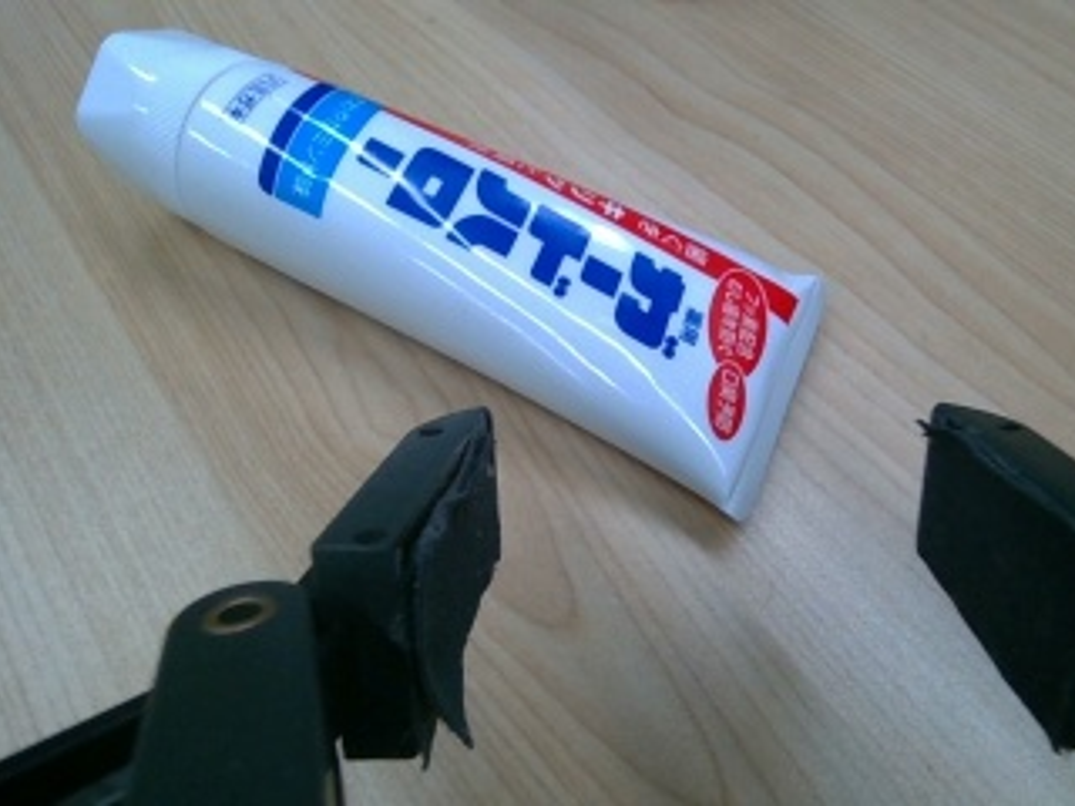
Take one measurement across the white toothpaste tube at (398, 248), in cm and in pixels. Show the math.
True span ~ 15.5 cm
Endpoints: (78, 121), (787, 402)
Span in the image = sqrt((787 - 78)**2 + (402 - 121)**2) = 763 px
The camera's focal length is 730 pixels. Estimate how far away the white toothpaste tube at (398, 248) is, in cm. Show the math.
Depth = focal length * true span / span in the image = 730 * 15.5 / 763 = 14.8 cm
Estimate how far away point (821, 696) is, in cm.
13.0
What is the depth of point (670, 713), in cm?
12.7
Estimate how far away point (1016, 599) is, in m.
0.08
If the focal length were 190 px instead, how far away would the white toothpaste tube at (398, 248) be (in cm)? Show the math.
Depth = focal length * true span / span in the image = 190 * 15.5 / 763 = 3.9 cm
